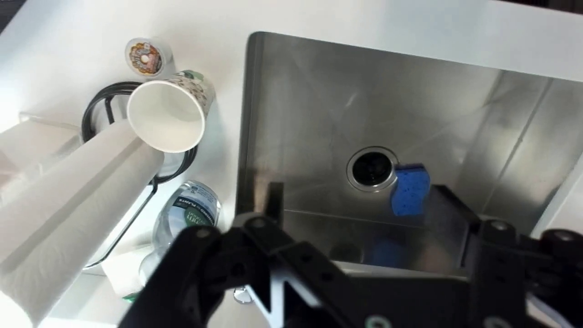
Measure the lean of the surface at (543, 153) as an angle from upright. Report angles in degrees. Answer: ~19°.
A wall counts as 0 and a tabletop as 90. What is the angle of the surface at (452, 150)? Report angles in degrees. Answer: ~86°.
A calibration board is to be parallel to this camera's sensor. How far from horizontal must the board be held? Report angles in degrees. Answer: ~29°.
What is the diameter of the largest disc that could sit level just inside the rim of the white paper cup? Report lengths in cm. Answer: ~8.2 centimeters.
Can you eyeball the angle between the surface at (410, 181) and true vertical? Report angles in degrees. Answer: ~86°.
